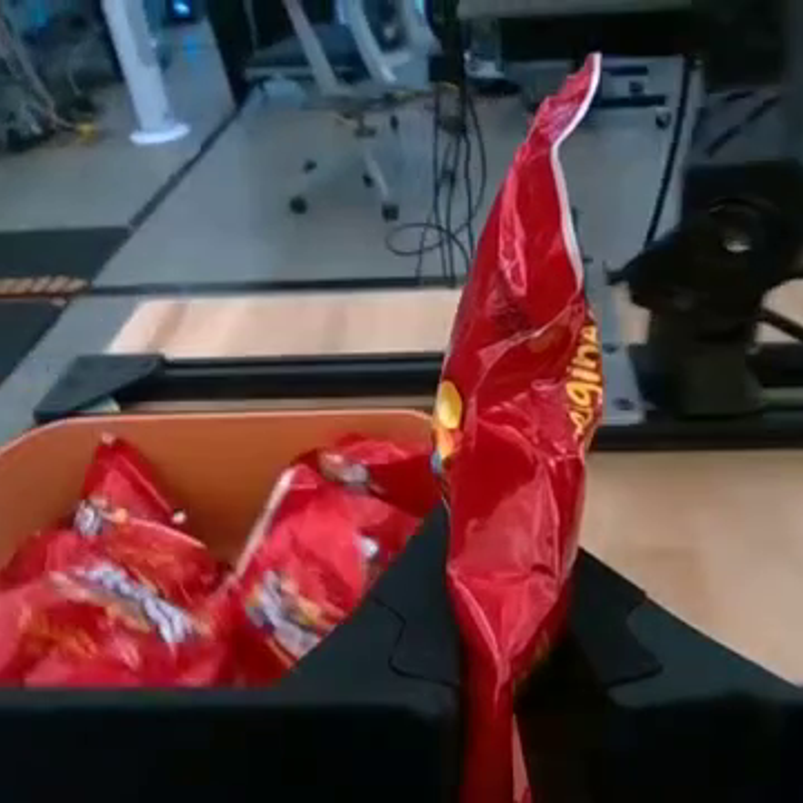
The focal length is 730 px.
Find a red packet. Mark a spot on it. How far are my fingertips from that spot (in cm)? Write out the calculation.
Where the fingertips would meet: pixel (496, 535), depth: about 11.0 cm
Red packet: pixel (520, 389), depth: about 7.9 cm
Forward = object depth - fingertip depth = 7.9 - 11.0 = -3.1 cm
Right of the fingertips: about 0.0 cm
Down from the fingertips: about -2.1 cm
Straight-line distance = sqrt(forward^2 + right^2 + down^2) = sqrt((-3.1)^2 + 0.0^2 + (-2.1)^2) = 3.7 cm
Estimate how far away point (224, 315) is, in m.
0.54
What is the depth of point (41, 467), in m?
0.32
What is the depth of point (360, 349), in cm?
49.1
